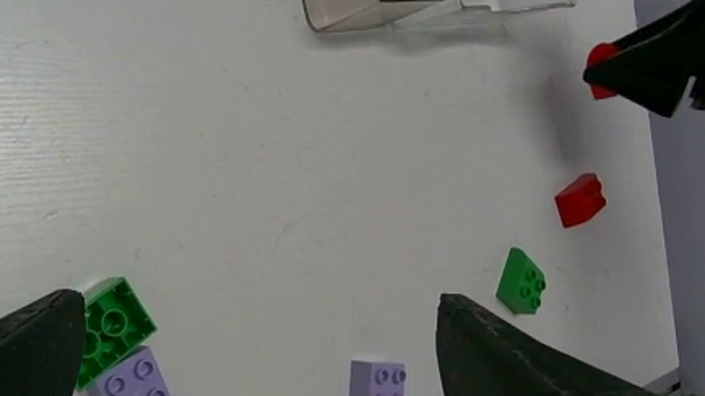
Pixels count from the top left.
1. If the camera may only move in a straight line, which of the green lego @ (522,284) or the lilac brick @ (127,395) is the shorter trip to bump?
the lilac brick
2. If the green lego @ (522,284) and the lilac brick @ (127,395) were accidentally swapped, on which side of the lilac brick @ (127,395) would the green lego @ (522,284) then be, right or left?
left
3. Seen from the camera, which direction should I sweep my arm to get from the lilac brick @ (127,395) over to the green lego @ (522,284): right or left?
right
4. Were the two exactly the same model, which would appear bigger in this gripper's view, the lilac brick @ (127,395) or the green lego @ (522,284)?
the lilac brick
